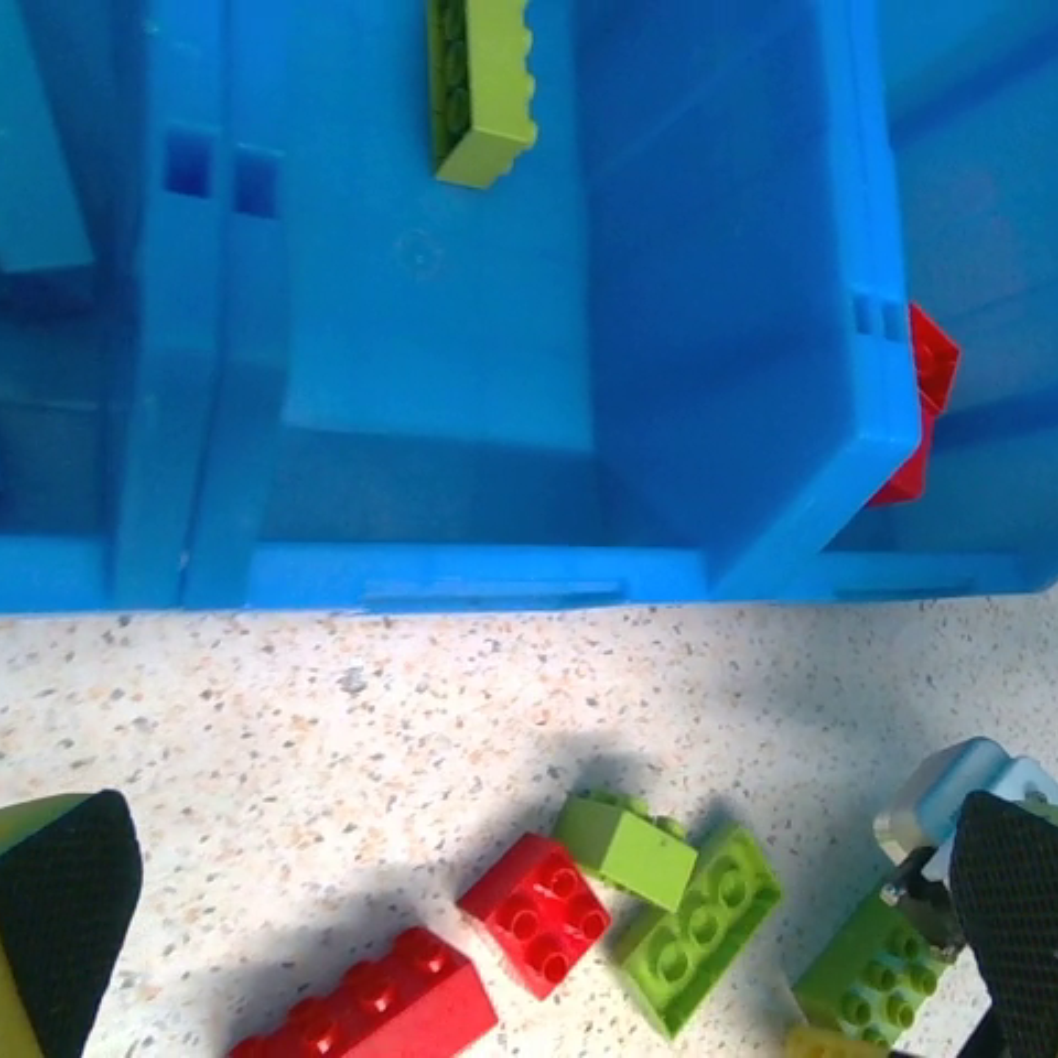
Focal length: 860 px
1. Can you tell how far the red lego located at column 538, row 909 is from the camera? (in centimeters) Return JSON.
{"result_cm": 24.5}
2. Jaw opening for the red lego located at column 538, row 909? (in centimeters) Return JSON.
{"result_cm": 3.6}
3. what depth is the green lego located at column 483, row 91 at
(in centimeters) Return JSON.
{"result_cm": 25.7}
